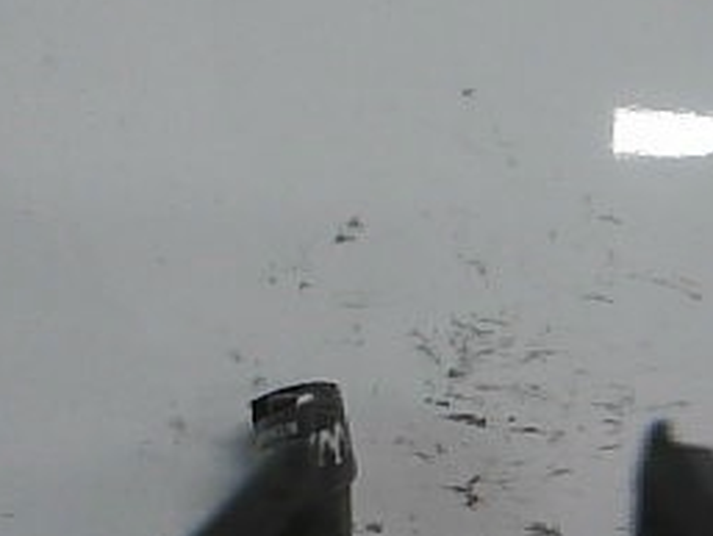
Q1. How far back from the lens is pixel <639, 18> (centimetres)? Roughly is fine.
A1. It's roughly 30 cm from the lens.

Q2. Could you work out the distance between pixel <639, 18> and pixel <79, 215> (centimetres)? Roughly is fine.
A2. The distance is about 13 cm.

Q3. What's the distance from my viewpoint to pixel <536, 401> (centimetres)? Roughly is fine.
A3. It's about 31 cm away.

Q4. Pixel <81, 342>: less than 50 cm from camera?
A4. yes

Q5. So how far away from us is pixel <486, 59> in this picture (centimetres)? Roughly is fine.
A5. 30 cm, roughly.

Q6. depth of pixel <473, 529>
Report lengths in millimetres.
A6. Pixel <473, 529> sits about 311 mm away.

